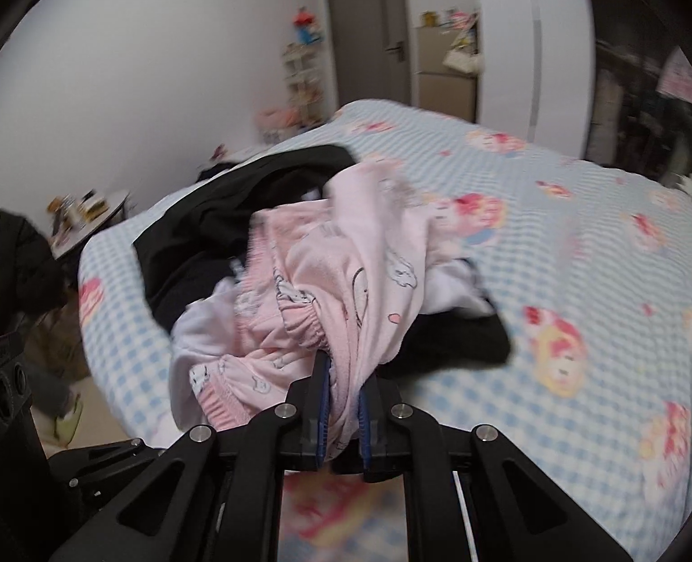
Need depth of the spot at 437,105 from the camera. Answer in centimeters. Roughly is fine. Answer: around 168 centimeters
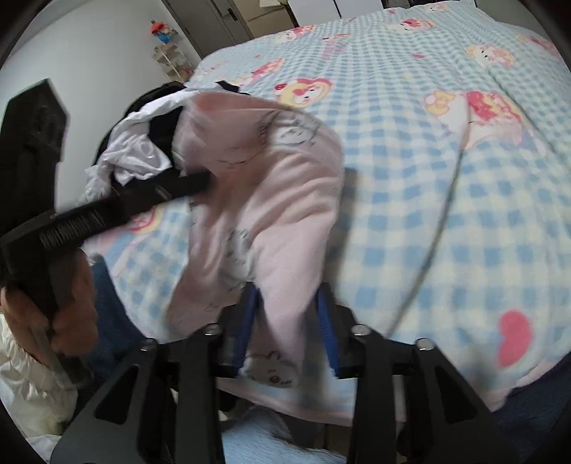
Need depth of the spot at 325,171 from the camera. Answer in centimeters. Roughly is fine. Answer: around 15 centimeters
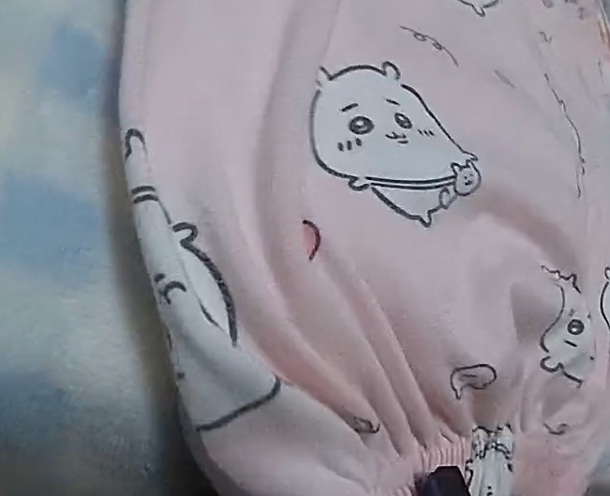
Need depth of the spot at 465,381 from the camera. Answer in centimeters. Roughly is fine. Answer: around 12 centimeters
